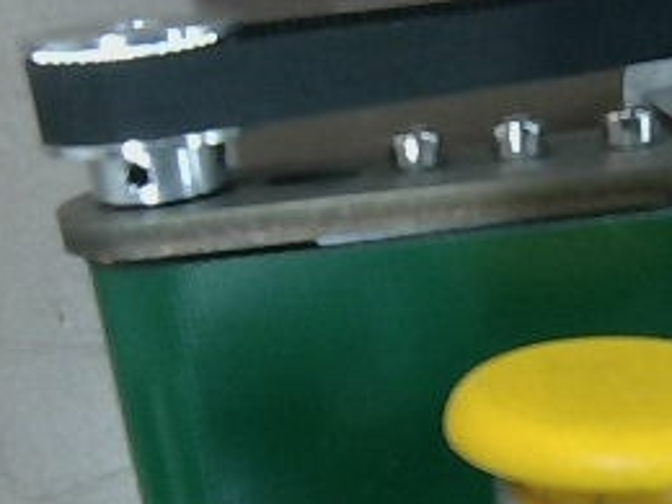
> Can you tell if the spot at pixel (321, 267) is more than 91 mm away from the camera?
yes
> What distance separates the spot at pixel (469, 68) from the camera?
158 mm
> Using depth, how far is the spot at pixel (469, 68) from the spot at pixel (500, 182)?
16 mm
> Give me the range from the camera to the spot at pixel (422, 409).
158 mm
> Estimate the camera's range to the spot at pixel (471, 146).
165 mm
